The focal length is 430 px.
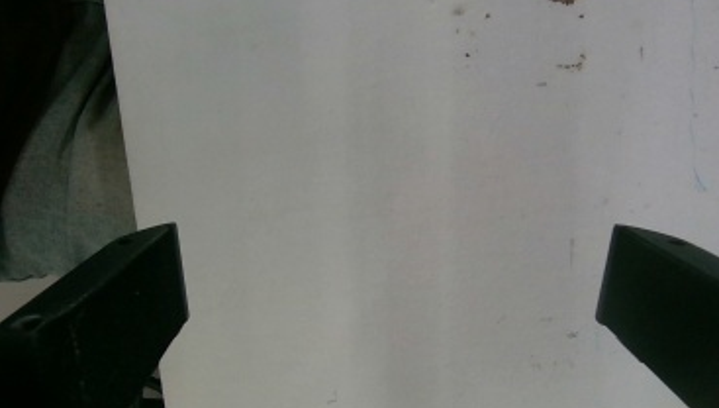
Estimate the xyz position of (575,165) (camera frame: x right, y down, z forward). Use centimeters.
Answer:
(11.3, -2.0, 22.6)

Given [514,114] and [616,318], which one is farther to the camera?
[514,114]

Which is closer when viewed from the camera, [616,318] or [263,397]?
[616,318]

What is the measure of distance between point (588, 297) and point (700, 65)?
0.13m

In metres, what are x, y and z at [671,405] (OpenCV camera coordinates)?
(0.175, 0.113, 0.239)

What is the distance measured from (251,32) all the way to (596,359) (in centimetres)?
25.8

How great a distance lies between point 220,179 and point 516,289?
17.2 centimetres

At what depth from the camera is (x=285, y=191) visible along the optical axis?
0.753ft

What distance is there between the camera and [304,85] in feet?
0.73

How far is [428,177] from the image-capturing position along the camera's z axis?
228 millimetres

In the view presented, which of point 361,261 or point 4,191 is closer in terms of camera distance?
point 361,261

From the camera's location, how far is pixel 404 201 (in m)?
0.23

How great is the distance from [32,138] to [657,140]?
1.303 feet

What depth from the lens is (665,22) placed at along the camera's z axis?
218mm

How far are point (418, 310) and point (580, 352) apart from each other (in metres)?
0.09

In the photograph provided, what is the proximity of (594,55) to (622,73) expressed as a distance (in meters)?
0.02

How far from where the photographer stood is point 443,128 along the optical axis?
0.23 meters

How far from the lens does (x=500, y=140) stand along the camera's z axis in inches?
8.86

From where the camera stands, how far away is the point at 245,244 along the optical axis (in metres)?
0.23

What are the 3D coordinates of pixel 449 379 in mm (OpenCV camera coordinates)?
(51, 99, 239)

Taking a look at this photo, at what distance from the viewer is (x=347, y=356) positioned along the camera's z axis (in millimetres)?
239

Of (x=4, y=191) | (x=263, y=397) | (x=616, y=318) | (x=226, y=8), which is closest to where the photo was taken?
(x=616, y=318)

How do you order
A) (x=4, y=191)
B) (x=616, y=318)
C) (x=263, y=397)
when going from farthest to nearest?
(x=4, y=191) → (x=263, y=397) → (x=616, y=318)
